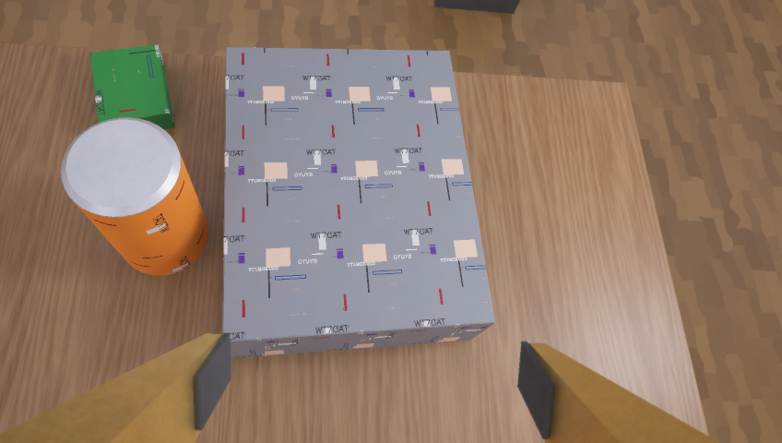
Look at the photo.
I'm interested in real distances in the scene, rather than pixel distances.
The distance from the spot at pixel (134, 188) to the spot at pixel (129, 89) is 17 cm.
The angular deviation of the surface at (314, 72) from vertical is 90°.
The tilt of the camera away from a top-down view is 24°.
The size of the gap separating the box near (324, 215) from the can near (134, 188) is 2 cm.
